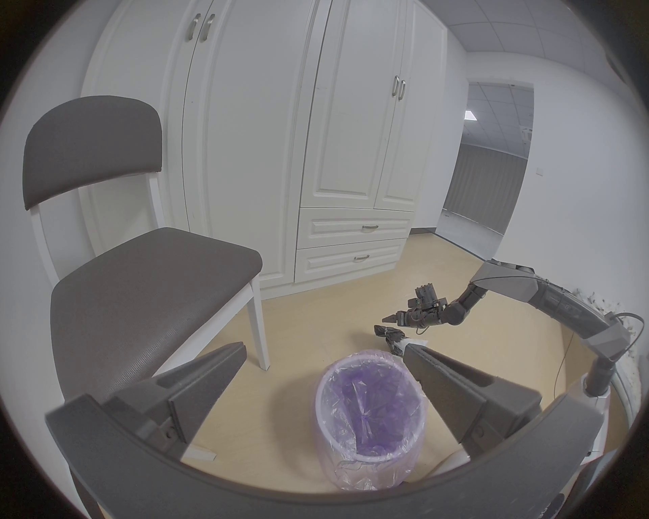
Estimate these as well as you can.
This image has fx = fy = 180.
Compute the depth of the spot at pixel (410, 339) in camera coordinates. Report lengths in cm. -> It's about 64.3 centimeters away.
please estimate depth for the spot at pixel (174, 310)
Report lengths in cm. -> The camera is 17.7 centimeters from the spot at pixel (174, 310).
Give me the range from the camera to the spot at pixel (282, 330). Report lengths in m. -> About 0.686 meters from the camera.
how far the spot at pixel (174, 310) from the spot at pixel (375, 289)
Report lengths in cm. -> 98.9 centimeters or so.
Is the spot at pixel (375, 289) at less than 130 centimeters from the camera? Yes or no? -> Yes
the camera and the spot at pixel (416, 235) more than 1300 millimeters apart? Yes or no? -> Yes
